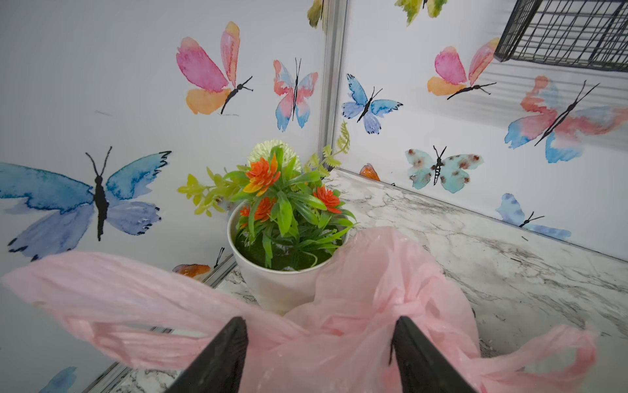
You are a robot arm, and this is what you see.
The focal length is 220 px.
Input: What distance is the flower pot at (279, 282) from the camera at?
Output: 19.4 cm.
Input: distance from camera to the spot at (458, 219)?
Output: 44.7 cm.
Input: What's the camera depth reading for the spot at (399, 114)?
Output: 48.6 cm.
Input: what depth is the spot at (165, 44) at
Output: 23.9 cm.
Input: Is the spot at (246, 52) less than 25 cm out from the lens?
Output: No.
